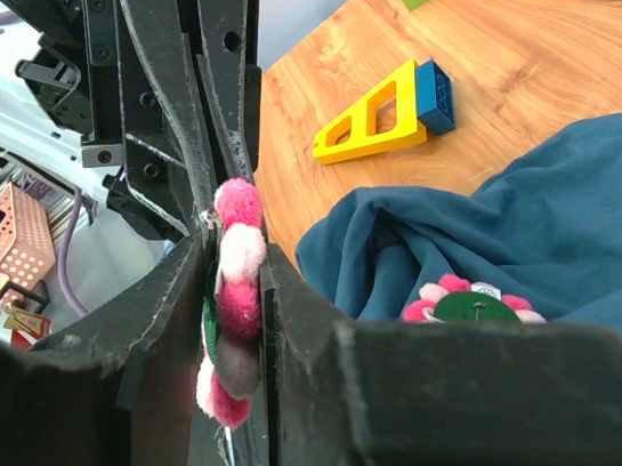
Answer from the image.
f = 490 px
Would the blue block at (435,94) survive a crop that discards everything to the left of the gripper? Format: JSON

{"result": "yes"}

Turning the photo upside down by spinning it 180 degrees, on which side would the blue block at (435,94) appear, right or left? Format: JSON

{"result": "left"}

